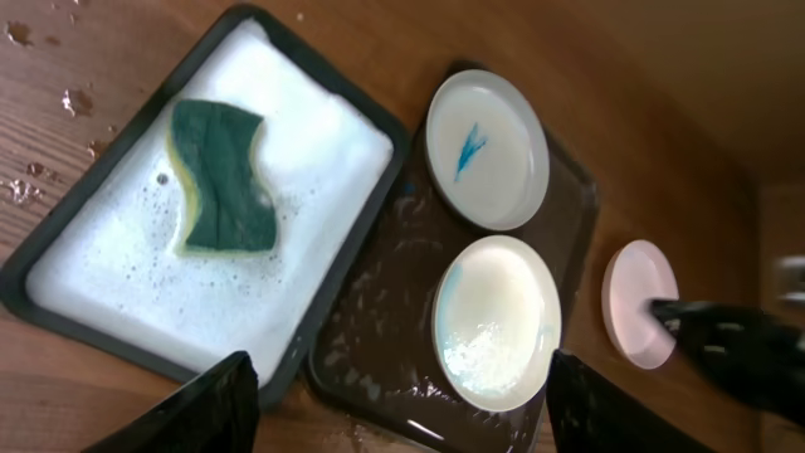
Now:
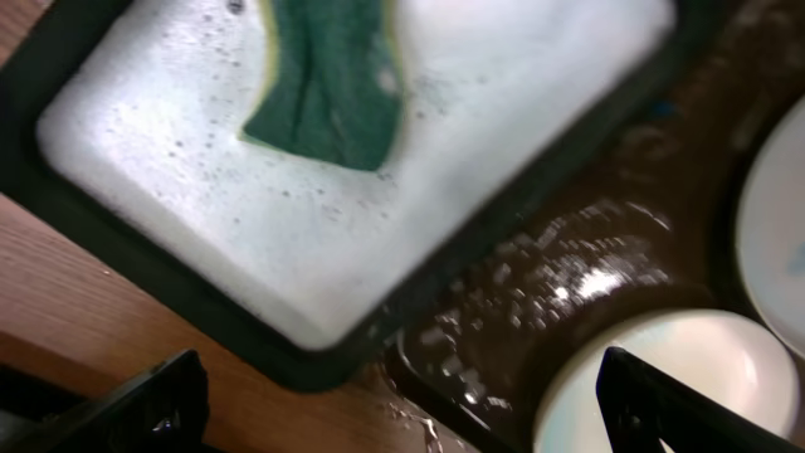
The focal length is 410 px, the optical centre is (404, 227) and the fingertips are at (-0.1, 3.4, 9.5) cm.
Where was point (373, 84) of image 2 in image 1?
[257, 203]
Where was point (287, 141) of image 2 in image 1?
[214, 244]
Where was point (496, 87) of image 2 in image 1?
[321, 194]
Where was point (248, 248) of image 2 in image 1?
[192, 328]
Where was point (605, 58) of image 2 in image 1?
[370, 168]
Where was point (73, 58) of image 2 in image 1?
[57, 230]
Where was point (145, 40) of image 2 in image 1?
[105, 209]
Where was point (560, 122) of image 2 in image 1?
[360, 204]
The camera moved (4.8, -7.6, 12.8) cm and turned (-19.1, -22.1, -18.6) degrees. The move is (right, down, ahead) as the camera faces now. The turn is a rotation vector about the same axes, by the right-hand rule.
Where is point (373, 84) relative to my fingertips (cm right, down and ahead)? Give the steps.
Match in image 1: (257, 203)
Lens distortion: small
Corrected for the turn = (257, 203) rotated by (19.1, 22.1, 18.6) degrees = (453, 41)
Parallax in x = 453 - 373 = 80 px
Pixels from centre = 453 - 404 = 49 px
Depth = (focal length * move right - pixels from centre * move ahead) / parallax = (410 * 4.8 - 49 * 12.8) / 80 = (1968 - 627.2) / 80 = 1340.8 / 80 = 16.8 cm
Right of the camera = (x - centre x) * depth / focal length = (373 - 404) * 16.8 / 410 = -1.3 cm
Down from the camera = (y - centre y) * depth / focal length = (84 - 227) * 16.8 / 410 = -5.9 cm
From the fingertips = (right, down, depth) - fingertips = (-1.3, -5.9, 16.8) - (-0.1, 3.4, 9.5) = (-1.2, -9.3, 7.3) cm
Between the fingers? no
